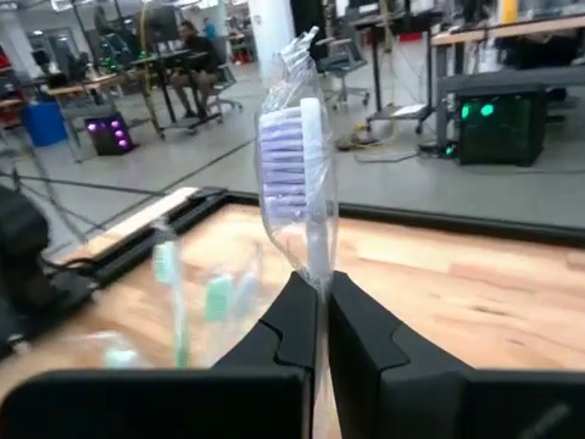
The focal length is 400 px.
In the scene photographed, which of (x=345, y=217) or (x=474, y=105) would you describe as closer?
(x=345, y=217)

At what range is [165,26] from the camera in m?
4.737

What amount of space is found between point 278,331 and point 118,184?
421.0 cm

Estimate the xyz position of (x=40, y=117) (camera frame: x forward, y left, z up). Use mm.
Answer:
(5503, 3599, 1454)

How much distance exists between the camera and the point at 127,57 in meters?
4.943

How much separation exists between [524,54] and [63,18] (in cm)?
536.7

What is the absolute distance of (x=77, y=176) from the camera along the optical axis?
173.95 inches

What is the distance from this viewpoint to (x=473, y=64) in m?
3.166

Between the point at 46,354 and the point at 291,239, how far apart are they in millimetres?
493

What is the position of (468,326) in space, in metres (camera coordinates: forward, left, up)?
(0.395, -0.175, -0.106)

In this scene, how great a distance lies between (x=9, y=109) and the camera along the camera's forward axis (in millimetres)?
5398

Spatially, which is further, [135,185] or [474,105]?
[135,185]

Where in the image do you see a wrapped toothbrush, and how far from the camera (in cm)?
(294, 172), 10.0 cm

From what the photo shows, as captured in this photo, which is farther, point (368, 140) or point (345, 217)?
point (368, 140)

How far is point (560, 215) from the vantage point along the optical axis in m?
2.151

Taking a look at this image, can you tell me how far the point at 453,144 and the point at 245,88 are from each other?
14.421ft

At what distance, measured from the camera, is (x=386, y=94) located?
435.1 centimetres

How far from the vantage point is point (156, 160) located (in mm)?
4412
